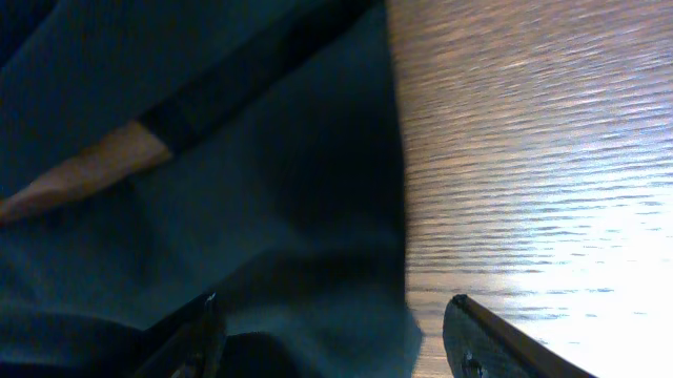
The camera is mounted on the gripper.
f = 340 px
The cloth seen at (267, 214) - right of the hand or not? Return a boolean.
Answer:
False
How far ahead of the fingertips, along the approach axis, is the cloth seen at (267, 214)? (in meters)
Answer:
0.038 m.
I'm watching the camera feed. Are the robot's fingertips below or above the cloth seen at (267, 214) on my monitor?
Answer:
Below.
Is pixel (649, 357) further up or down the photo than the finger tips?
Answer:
Down.
